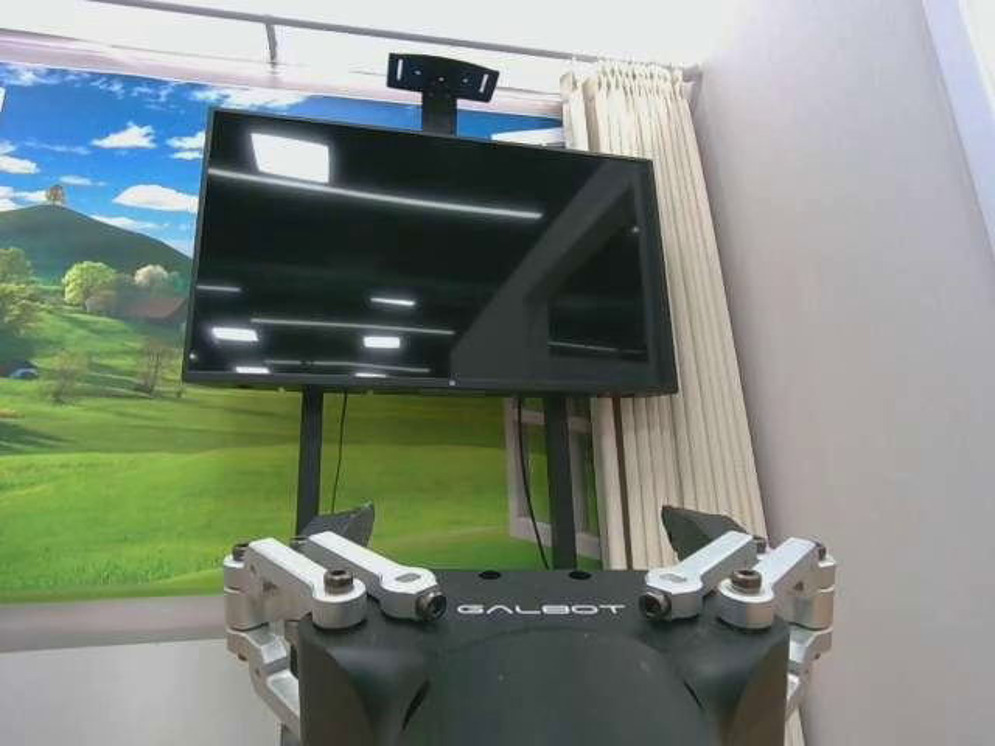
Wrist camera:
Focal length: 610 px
Query: Give the true size of the large TV seen at 370,257 along its longest axis. In cm, please. Format: JSON
Result: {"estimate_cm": 94}
Query: I'd like the distance from the camera to the large TV seen at 370,257. In cm, please. Format: JSON
Result: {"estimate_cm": 118}
